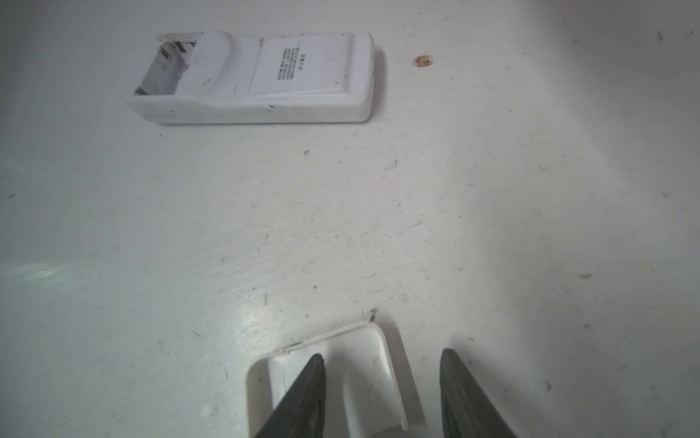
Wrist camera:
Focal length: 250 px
<question>Which of pixel 413,137 or pixel 514,345 is the shorter distance from the camera? Tell me briefly.</question>
<answer>Out of pixel 413,137 and pixel 514,345, closest to the camera is pixel 514,345.</answer>
<question>So how far is pixel 413,137 from pixel 104,368? Tell me briefly.</question>
<answer>The Euclidean distance from pixel 413,137 to pixel 104,368 measures 17.5 centimeters.</answer>
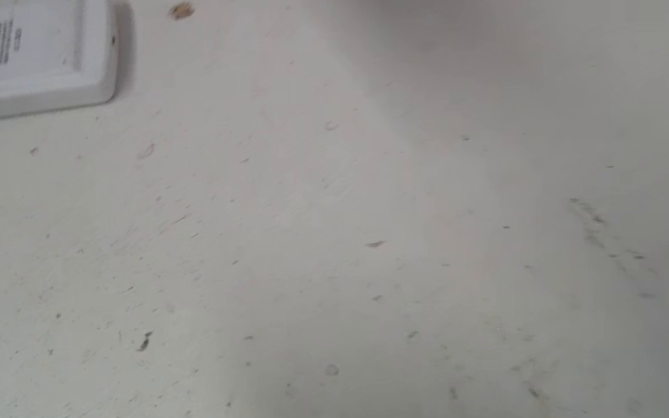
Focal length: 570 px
<question>Which of pixel 602,160 or pixel 273,289 is the shorter distance from the camera? Tell me briefly.</question>
<answer>Out of pixel 602,160 and pixel 273,289, closest to the camera is pixel 273,289.</answer>
<question>So how far is pixel 162,414 from pixel 357,145? Tell me briefly.</question>
<answer>The Euclidean distance from pixel 162,414 to pixel 357,145 measures 12.0 centimeters.</answer>
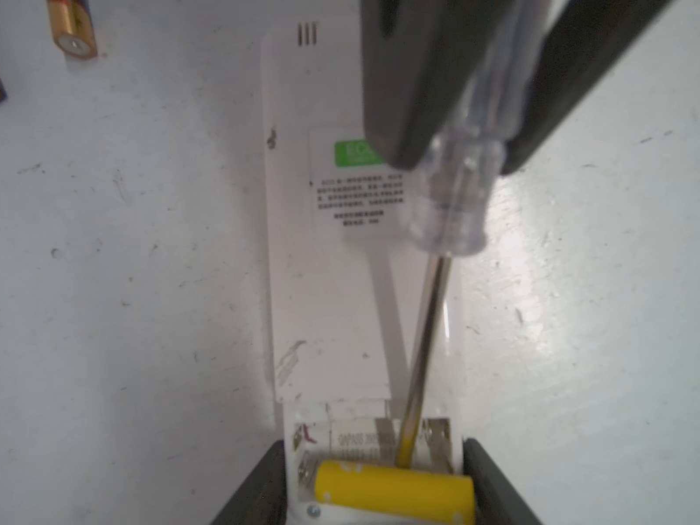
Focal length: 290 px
<question>So how far is pixel 687,32 from pixel 152,460? Tell me briefly.</question>
<answer>The Euclidean distance from pixel 687,32 to pixel 152,460 measures 22.0 centimeters.</answer>
